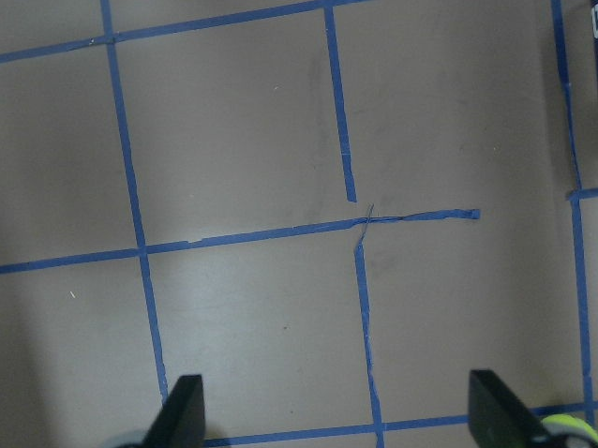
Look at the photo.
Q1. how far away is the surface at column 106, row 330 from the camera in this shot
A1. Approx. 51.0 cm.

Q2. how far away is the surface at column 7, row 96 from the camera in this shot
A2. Approx. 49.1 cm.

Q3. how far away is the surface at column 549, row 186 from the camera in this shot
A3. Approx. 47.0 cm.

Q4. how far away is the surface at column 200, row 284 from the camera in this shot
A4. Approx. 49.9 cm.

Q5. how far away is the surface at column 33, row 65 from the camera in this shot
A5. Approx. 48.6 cm.

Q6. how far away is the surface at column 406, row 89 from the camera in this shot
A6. Approx. 46.9 cm.

